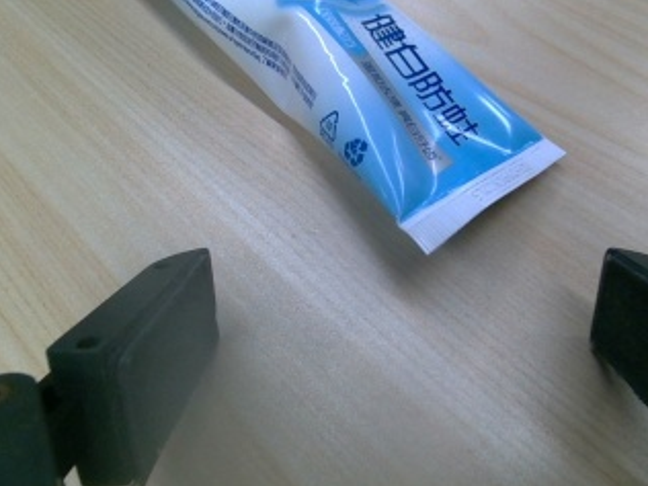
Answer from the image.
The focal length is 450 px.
In terms of distance to the camera, which is greater: pixel (357, 212) or pixel (505, 415)?
pixel (357, 212)

From where this photo was taken, how far away is pixel (431, 306) in centimetres? Round it.
10 centimeters

Does pixel (456, 425) or pixel (579, 214) sit farther from the camera?
pixel (579, 214)

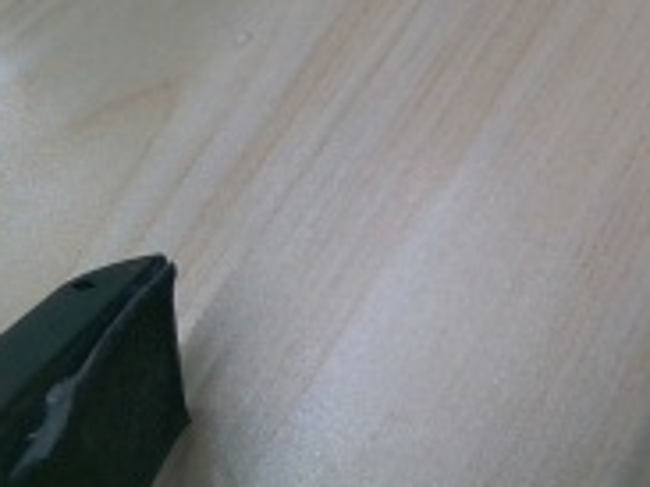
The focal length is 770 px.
From where this photo was taken, how far away is pixel (452, 236) in centimetres? Round it.
11 centimeters

Does pixel (552, 243) or pixel (12, 417) sit farther from the camera?
pixel (552, 243)

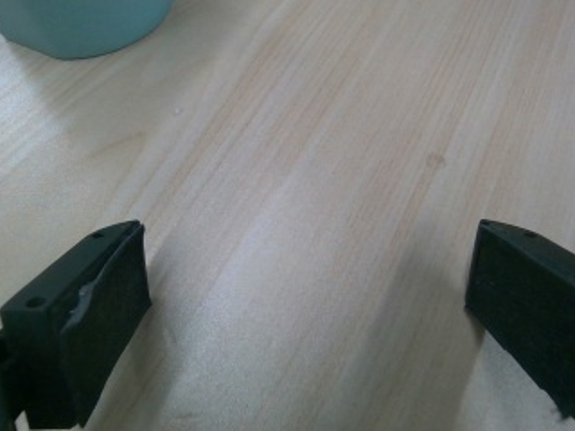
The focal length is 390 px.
From where this photo was taken, how far away is pixel (484, 333) in centimetres? Round it.
10 centimeters

Does pixel (79, 237) or pixel (299, 74) sit farther from the camera?
pixel (299, 74)

